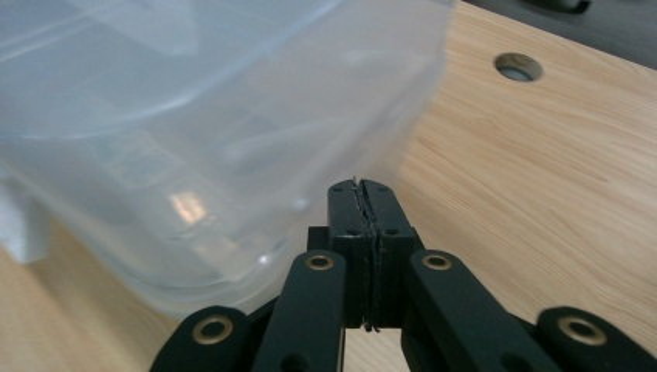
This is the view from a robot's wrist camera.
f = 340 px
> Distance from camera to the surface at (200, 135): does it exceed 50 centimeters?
No.
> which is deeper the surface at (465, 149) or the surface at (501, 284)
The surface at (465, 149).
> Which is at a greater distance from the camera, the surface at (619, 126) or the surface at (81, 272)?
The surface at (619, 126).
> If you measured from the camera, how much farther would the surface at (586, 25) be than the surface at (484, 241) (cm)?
121.4 centimeters.
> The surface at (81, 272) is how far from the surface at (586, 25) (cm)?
193.6 centimeters.
